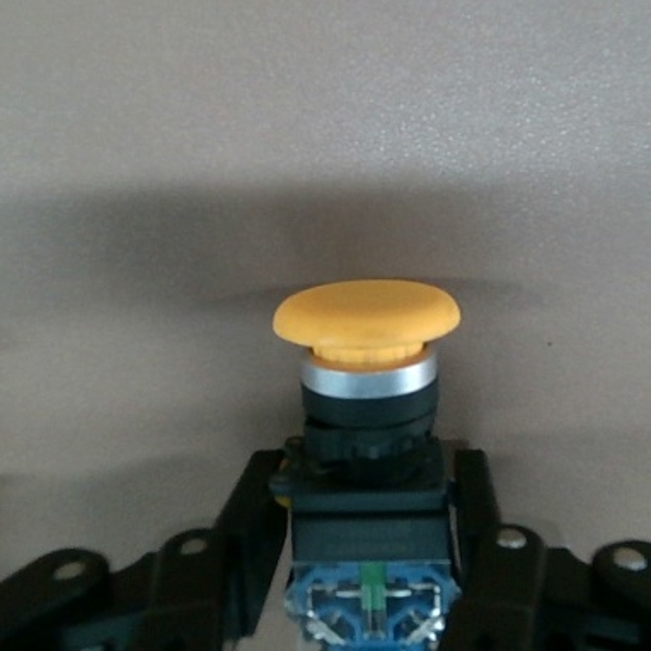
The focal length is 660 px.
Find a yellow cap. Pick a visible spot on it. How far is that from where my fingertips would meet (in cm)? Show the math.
Where the fingertips would meet: at (367, 484), depth: about 16.4 cm
Yellow cap: at (367, 322), depth: about 13.9 cm
Ahead = object depth - fingertip depth = 13.9 - 16.4 = -2.5 cm
Right of the fingertips: about 0.2 cm
Down from the fingertips: about -4.3 cm
Straight-line distance = sqrt(ahead^2 + right^2 + down^2) = sqrt((-2.5)^2 + 0.2^2 + (-4.3)^2) = 5.0 cm
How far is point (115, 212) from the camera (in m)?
0.16
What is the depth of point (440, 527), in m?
0.14
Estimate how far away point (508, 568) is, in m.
0.11
